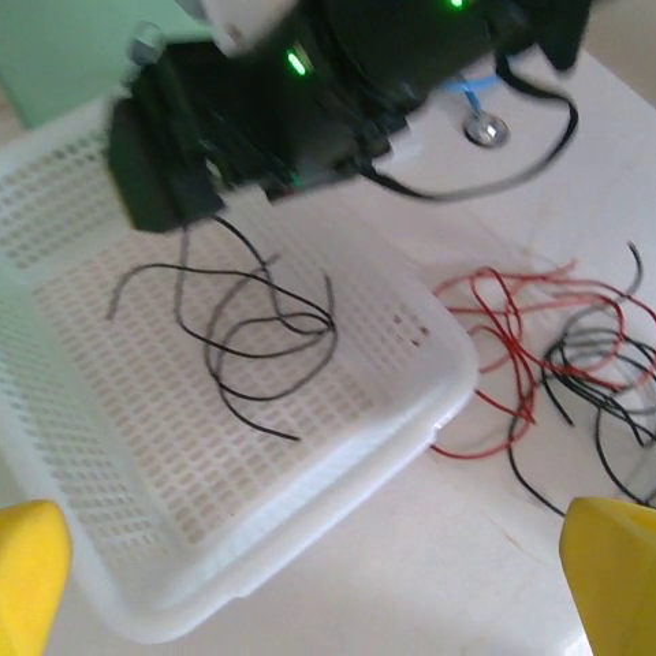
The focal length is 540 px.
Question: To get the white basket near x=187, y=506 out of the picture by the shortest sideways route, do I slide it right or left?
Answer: Left.

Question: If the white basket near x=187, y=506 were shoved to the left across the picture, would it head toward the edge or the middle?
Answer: The edge.

